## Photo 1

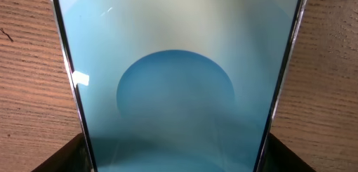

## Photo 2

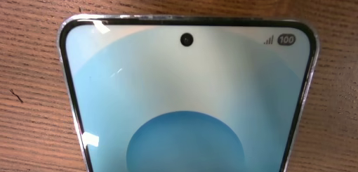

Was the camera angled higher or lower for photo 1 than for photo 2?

lower

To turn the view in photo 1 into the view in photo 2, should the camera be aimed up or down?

up

